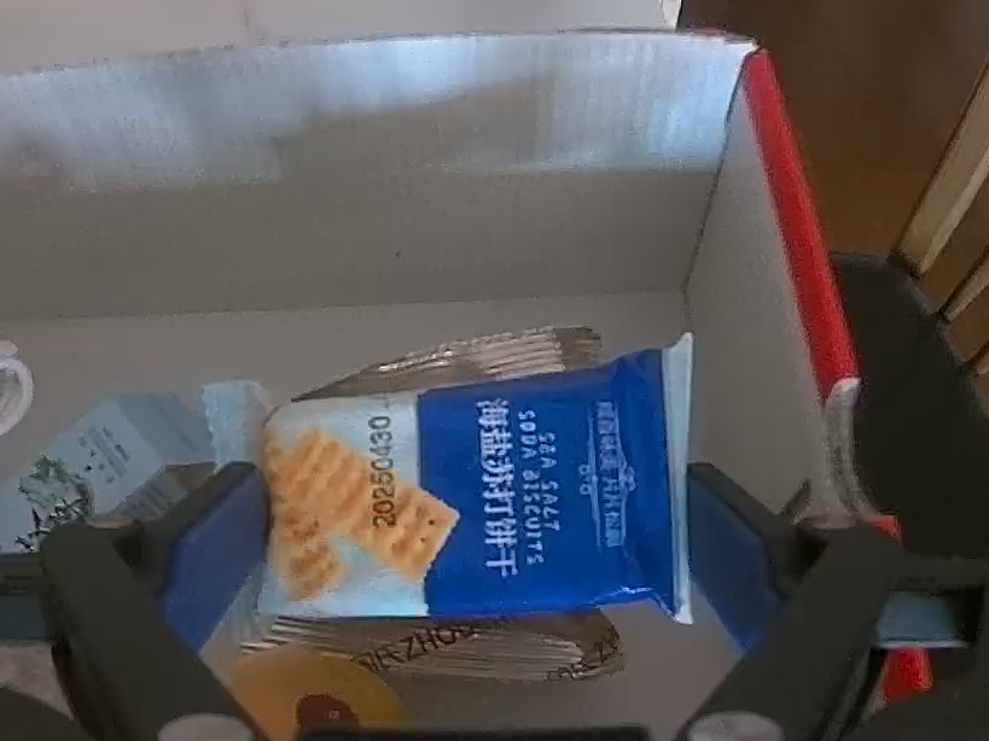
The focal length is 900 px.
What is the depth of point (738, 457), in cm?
23.2
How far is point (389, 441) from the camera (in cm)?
14.2
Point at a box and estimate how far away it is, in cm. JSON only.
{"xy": [283, 215], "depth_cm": 25.7}
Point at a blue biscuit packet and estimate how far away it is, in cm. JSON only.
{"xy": [524, 492], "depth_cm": 13.5}
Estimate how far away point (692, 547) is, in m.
0.13
